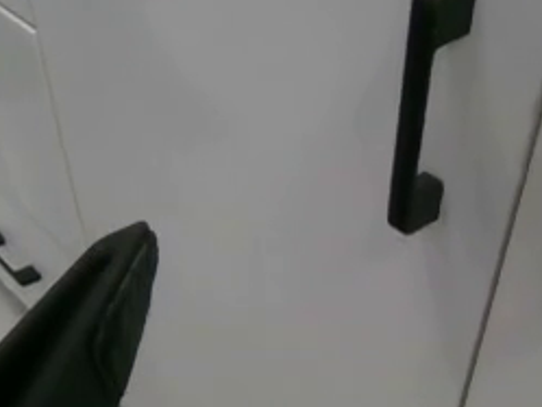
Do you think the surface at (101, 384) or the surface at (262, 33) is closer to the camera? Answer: the surface at (101, 384)
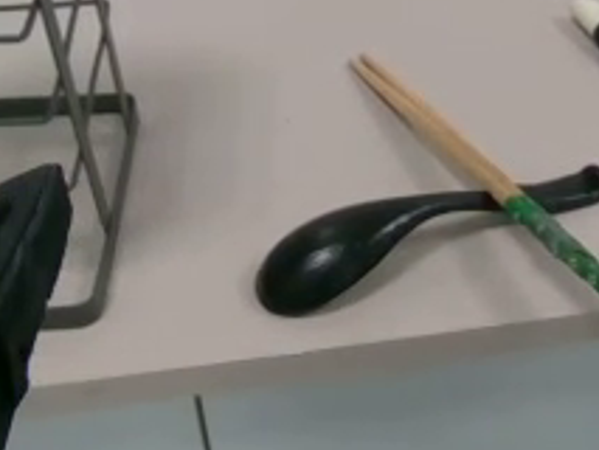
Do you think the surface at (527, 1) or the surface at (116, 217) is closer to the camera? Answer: the surface at (116, 217)
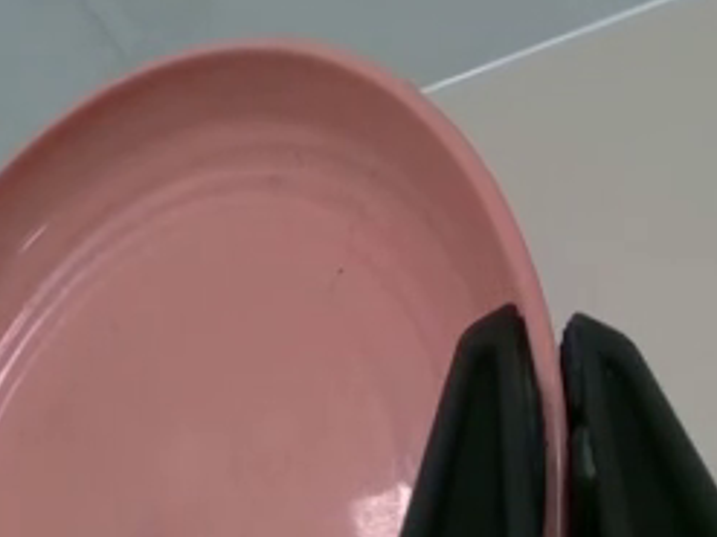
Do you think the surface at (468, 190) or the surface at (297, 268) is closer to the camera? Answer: the surface at (468, 190)
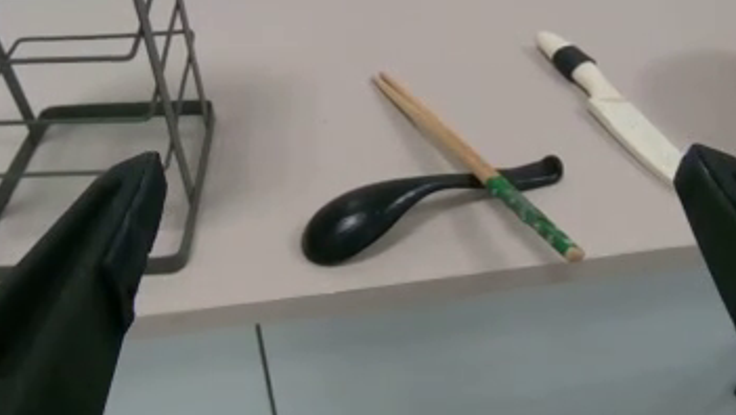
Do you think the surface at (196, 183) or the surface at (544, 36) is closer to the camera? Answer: the surface at (196, 183)
